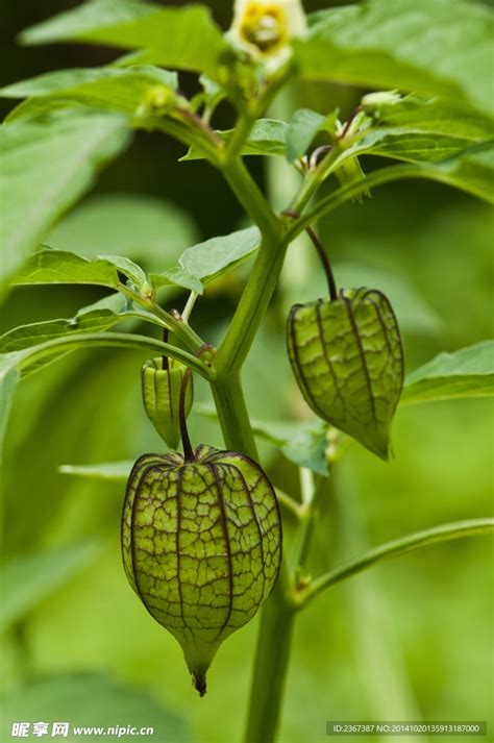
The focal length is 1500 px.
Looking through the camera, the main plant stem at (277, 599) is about 0.221 metres away.
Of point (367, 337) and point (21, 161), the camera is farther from point (367, 337).
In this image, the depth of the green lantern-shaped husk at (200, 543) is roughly 0.196 metres.
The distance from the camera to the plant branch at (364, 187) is 0.189 metres.
